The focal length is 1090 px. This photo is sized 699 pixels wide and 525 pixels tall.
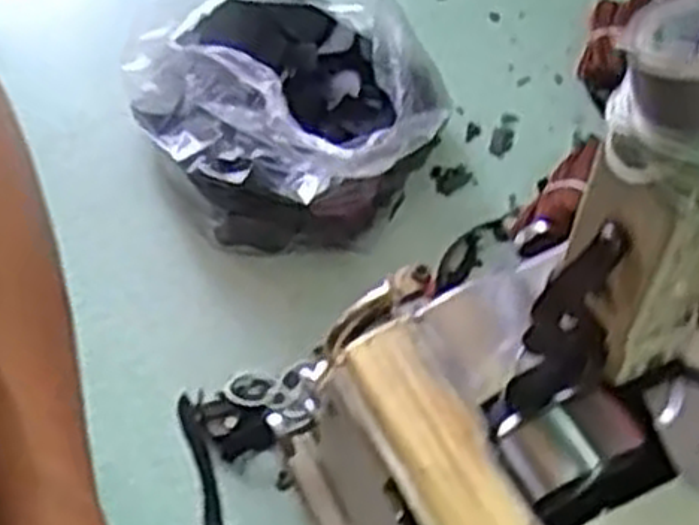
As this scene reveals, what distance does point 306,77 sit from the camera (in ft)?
2.463

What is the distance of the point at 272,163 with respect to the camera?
0.652 metres

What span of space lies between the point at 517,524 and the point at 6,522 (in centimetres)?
20.9

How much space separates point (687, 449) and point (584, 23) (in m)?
0.409

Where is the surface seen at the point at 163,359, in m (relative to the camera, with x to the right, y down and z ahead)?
(-0.110, 0.057, 0.644)

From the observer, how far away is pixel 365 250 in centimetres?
67.8

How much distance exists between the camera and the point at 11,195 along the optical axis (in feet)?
1.184

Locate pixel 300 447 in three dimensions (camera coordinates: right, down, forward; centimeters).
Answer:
(-2.7, 10.1, 59.4)

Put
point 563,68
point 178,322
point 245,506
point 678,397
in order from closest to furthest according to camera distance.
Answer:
point 678,397 → point 245,506 → point 178,322 → point 563,68

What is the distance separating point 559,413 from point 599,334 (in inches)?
2.70

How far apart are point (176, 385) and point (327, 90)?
0.233 metres

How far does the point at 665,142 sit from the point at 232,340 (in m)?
0.372

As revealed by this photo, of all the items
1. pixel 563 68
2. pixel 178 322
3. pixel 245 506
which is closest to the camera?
pixel 245 506

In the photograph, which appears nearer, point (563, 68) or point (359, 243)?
point (359, 243)

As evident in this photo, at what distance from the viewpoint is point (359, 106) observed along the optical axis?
0.729 meters

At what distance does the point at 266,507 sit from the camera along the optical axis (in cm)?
59.4

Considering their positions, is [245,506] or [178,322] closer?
[245,506]

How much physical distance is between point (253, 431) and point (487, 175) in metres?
0.239

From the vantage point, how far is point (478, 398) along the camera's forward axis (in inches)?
18.80

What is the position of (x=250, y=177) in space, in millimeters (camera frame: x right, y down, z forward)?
(-60, -51, 657)

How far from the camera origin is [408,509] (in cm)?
45.9

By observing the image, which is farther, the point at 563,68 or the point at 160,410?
the point at 563,68

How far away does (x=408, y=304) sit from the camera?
0.526 metres
